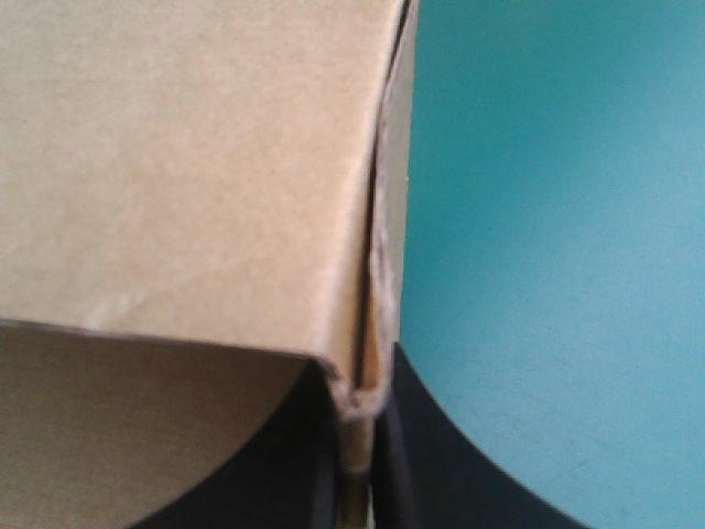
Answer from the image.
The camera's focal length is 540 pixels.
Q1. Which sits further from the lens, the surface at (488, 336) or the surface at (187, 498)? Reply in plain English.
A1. It's the surface at (488, 336).

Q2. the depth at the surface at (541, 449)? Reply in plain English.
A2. 23.3 centimetres.

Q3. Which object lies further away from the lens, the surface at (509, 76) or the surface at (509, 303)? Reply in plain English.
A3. The more distant is the surface at (509, 76).

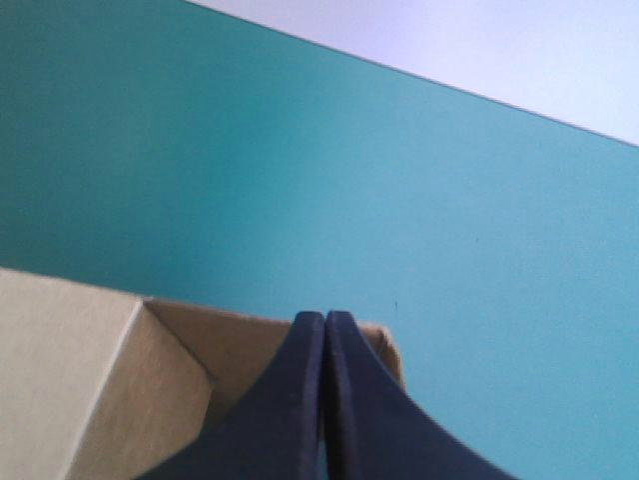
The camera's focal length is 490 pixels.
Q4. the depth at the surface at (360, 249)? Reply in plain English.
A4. 40.3 centimetres.

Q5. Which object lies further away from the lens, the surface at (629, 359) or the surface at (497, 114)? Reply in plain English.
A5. The more distant is the surface at (497, 114).

